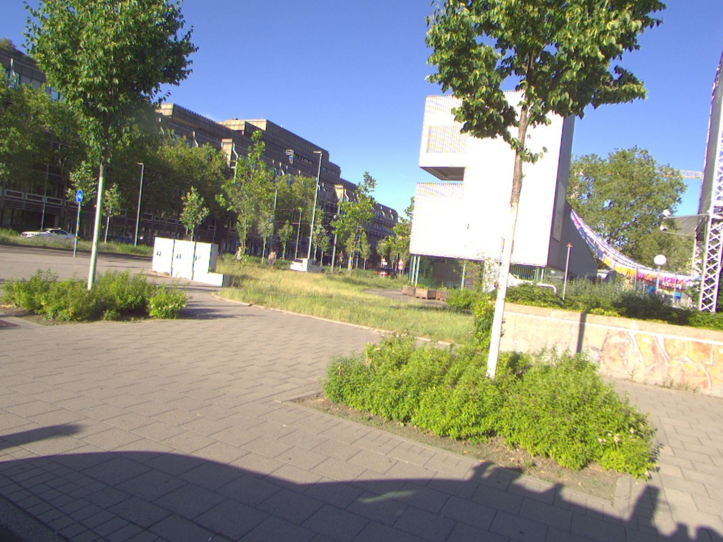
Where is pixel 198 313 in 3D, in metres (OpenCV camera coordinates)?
(-3.18, 0.79, 9.78)

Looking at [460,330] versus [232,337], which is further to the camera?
[460,330]

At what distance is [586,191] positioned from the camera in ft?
259

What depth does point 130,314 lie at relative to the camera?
8666 mm

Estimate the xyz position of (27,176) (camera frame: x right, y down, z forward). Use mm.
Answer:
(-35512, -9640, 53468)

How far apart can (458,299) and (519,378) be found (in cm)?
1827

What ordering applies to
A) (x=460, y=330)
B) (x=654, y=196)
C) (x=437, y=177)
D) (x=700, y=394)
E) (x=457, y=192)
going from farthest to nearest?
(x=654, y=196) > (x=437, y=177) > (x=457, y=192) > (x=460, y=330) > (x=700, y=394)

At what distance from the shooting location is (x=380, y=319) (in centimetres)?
1146

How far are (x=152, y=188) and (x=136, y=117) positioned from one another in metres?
64.3

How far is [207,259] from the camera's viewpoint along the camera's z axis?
1883 cm

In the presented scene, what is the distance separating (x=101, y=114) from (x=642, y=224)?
2808 inches

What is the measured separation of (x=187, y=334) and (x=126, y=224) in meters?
77.0

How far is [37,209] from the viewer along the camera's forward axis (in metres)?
64.7

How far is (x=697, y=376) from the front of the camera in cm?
749

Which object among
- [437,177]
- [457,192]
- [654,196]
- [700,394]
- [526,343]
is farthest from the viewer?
[654,196]

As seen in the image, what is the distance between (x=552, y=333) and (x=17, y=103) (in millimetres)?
60488

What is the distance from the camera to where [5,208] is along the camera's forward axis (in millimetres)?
65074

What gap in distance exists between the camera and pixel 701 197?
56.6 ft

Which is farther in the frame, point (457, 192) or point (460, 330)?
point (457, 192)

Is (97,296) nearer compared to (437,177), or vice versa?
(97,296)

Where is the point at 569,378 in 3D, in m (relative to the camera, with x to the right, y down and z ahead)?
(2.10, 1.04, 5.04)

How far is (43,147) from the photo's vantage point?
55.3 metres

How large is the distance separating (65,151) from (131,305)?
58955 mm
